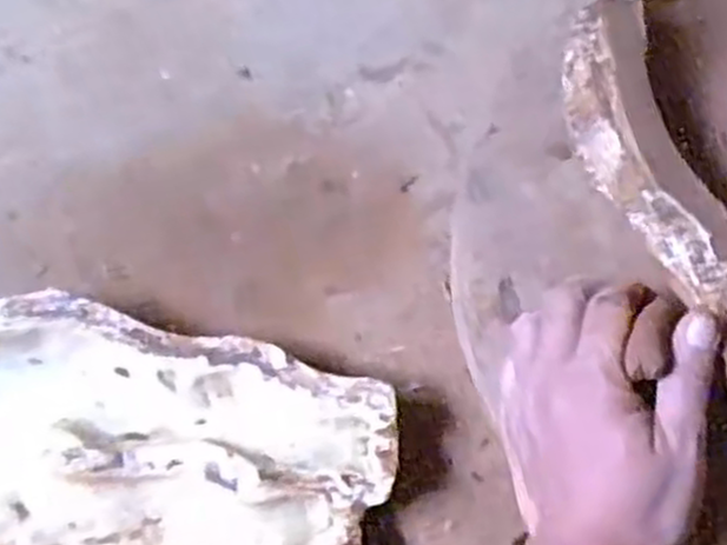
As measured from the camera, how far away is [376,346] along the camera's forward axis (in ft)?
2.451

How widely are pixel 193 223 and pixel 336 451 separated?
0.839 ft

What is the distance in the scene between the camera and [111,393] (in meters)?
0.721

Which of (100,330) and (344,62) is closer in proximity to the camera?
(100,330)

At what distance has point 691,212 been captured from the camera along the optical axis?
411 mm

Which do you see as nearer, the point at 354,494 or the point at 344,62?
the point at 354,494

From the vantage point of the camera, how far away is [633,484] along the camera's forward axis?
0.367 m

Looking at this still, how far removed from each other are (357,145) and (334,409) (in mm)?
244

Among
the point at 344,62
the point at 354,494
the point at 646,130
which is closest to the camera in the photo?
the point at 646,130

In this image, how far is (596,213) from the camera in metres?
0.483

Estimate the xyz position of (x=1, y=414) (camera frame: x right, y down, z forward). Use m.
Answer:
(-0.283, 0.112, 0.726)

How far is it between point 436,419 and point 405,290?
0.372ft

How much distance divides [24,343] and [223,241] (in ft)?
0.591

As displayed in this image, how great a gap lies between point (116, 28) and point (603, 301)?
24.61 inches

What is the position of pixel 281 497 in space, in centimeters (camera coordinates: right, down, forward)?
(-6.0, 16.9, 67.5)

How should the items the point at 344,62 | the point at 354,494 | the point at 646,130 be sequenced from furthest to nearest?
the point at 344,62
the point at 354,494
the point at 646,130

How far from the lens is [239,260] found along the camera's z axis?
0.789 m

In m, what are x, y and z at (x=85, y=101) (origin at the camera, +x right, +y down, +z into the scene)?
(-0.260, -0.163, 0.854)

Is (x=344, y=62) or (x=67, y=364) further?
(x=344, y=62)

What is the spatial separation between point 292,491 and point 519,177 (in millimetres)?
319

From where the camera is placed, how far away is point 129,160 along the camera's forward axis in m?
0.835

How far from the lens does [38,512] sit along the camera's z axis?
2.315 feet

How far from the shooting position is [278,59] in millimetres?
826
